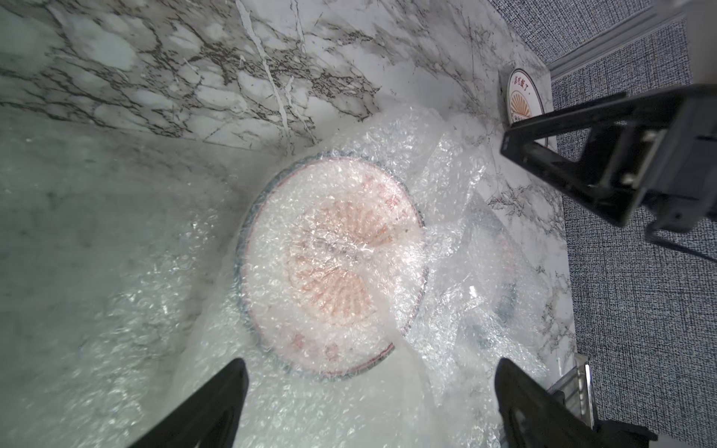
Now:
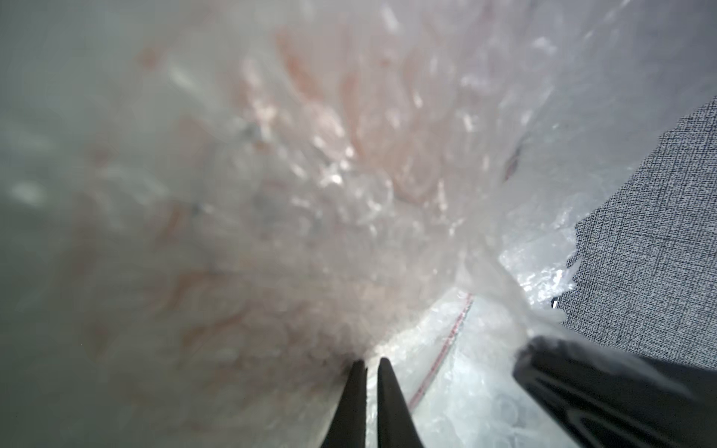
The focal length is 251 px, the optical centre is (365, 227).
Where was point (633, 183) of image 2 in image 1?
[616, 244]
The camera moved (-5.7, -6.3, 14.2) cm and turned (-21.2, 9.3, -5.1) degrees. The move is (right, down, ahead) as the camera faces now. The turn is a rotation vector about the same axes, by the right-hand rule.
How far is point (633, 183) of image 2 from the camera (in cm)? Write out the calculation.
In image 1: (616, 244)
Lens distortion: small
Without the rotation = (616, 244) rotated by (21.2, -9.3, 5.1) degrees = (552, 172)
Parallax in x = 552 − 633 = -81 px
Pixels from centre = 552 − 365 = 187 px
Depth = (focal length × move right − pixels from centre × move ahead) ÷ parallax = (251 × (-5.7) − 187 × 14.2) ÷ (-81) = (-1430.7 − 2655.4) ÷ (-81) = -4086.1 ÷ (-81) = 50.4 cm
